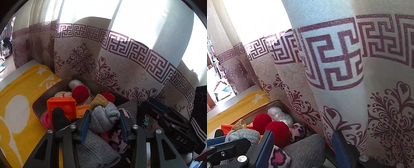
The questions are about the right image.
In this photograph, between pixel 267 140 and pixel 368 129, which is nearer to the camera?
pixel 267 140

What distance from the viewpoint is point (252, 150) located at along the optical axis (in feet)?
0.268

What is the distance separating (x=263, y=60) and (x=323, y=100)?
0.958 ft

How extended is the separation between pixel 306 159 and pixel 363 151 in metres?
0.071

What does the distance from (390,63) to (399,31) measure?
40mm

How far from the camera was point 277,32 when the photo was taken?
0.174 metres

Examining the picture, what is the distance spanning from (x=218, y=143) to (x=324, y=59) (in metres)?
0.178

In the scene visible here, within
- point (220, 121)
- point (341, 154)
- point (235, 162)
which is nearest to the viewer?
point (235, 162)

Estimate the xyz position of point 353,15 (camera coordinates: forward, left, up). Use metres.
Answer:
(0.078, -0.030, 0.048)

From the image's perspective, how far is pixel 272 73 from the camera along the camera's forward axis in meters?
0.377

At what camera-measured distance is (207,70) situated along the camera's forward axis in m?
2.953

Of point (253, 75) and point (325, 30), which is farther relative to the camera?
point (253, 75)

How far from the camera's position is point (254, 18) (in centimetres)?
30.4

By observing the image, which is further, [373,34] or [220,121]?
[220,121]

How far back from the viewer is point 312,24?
7.8 cm

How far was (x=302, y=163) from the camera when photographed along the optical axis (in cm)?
13.6

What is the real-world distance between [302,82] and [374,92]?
106mm

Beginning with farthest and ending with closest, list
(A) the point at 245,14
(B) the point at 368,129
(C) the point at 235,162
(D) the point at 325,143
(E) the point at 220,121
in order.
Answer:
(E) the point at 220,121 > (A) the point at 245,14 > (B) the point at 368,129 > (D) the point at 325,143 > (C) the point at 235,162

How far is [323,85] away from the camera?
10.0 centimetres

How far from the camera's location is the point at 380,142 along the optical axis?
0.625 feet

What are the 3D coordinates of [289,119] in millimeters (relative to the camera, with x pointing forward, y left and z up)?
(279, 46, -78)

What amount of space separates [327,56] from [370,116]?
14.5 cm

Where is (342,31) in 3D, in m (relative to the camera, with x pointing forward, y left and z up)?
(0.077, -0.020, 0.033)
